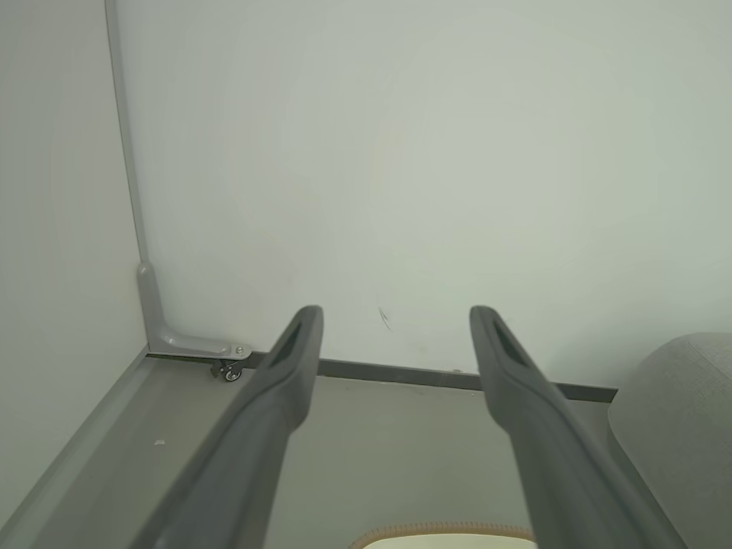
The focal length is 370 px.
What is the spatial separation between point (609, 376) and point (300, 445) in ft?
2.493

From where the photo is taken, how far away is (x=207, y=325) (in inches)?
34.11

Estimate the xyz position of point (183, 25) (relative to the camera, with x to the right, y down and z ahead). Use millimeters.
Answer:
(-293, -401, 630)

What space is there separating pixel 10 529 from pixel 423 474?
622 millimetres

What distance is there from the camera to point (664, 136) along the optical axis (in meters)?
0.614

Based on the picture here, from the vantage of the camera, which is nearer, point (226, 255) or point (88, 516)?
point (88, 516)

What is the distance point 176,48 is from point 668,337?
116.7 centimetres

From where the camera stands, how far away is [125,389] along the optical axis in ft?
2.497

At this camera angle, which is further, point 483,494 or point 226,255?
point 226,255

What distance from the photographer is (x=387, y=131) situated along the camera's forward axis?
2.185ft

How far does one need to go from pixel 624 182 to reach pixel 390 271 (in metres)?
0.484

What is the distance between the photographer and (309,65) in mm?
637

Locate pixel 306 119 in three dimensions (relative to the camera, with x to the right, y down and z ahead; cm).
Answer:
(-10.0, -27.0, 67.2)

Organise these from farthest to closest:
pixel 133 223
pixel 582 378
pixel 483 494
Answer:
pixel 582 378
pixel 133 223
pixel 483 494

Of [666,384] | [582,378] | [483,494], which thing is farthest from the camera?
[582,378]

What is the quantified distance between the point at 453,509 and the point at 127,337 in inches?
27.39

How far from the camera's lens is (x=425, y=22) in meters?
0.593

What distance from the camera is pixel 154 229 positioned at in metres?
0.778

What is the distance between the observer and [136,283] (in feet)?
2.532

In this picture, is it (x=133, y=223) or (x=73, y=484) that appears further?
(x=133, y=223)

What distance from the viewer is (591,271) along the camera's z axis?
29.08 inches

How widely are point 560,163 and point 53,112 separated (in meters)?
0.793

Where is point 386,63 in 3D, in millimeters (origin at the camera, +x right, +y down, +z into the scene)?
(35, -348, 623)
